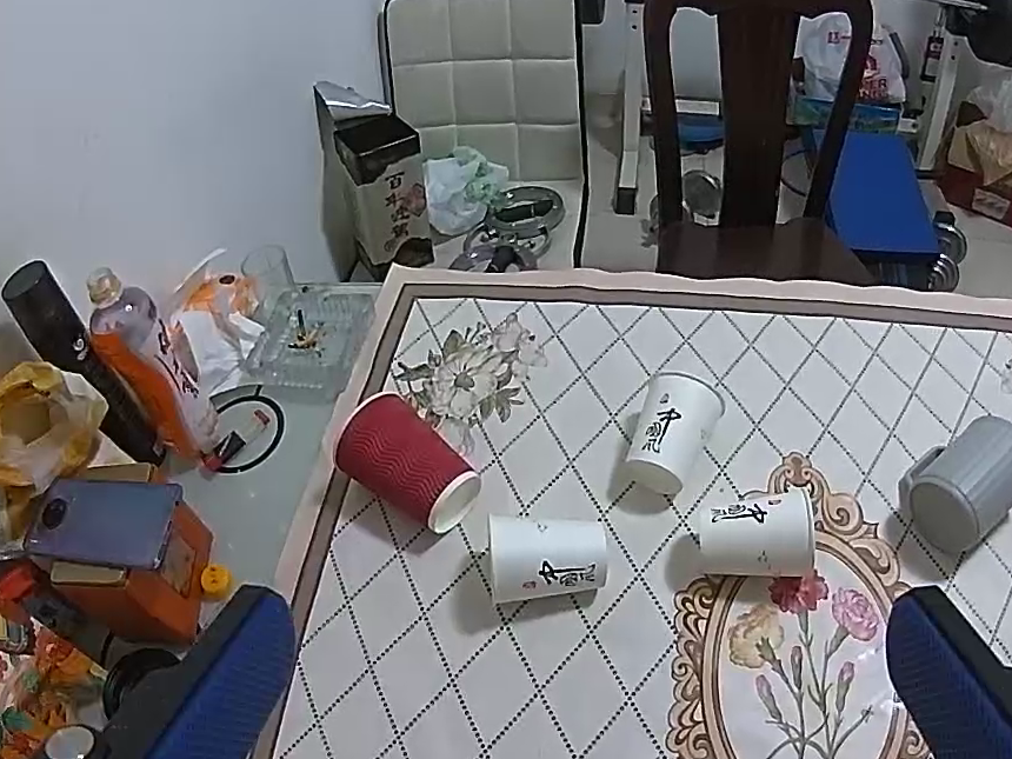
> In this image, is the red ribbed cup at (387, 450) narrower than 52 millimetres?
no
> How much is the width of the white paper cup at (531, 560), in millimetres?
58 millimetres
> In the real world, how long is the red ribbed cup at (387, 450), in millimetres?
125 millimetres
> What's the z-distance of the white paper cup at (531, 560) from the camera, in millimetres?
525 millimetres
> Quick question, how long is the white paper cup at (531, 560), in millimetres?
93 millimetres
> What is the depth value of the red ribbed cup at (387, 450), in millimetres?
583 millimetres
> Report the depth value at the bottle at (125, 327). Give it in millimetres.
542 millimetres
